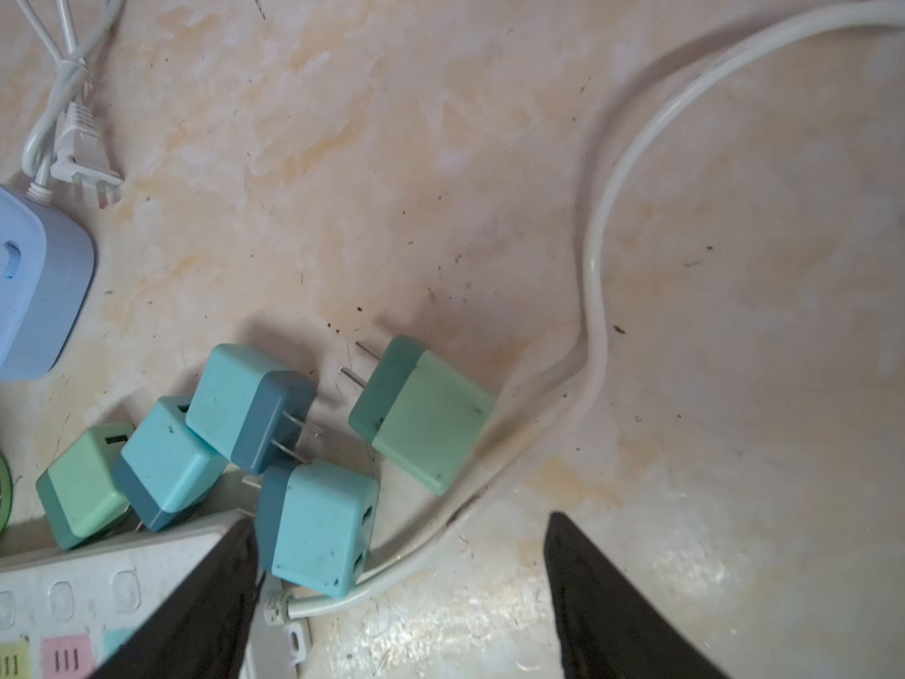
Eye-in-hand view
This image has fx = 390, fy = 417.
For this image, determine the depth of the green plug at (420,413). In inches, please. Approximately 5.8 in.
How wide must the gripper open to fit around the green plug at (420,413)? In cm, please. 4.5 cm
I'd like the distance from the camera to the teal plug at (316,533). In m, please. I'd estimate 0.156 m.
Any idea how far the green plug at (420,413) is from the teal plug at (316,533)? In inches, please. Estimated: 2.4 in.
